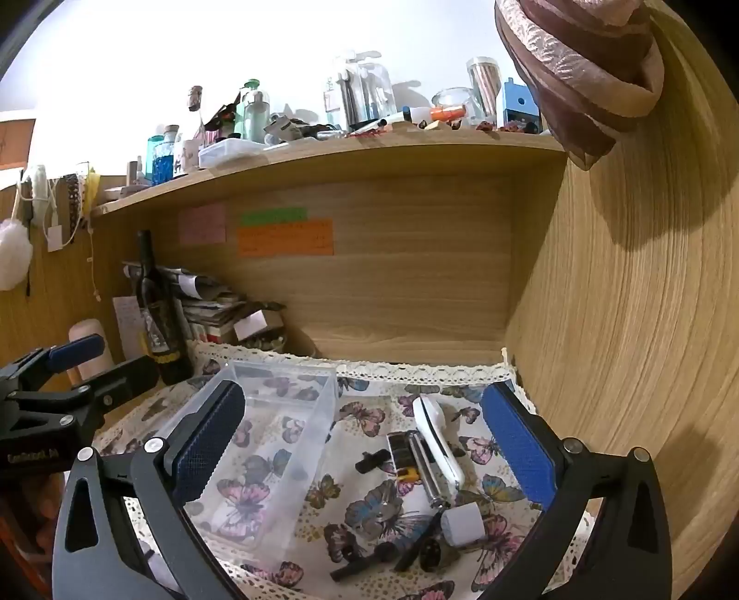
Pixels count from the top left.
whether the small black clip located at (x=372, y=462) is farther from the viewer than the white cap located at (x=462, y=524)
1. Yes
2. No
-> 1.
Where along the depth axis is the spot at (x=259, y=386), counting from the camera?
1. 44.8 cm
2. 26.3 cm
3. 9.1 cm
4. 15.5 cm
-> 1.
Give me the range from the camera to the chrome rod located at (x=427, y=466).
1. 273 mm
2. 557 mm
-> 1.
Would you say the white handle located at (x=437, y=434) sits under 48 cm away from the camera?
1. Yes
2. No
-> 1.
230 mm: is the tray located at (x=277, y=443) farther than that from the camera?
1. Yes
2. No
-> 1.
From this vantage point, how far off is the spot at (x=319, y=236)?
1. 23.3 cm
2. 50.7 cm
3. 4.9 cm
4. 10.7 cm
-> 2.
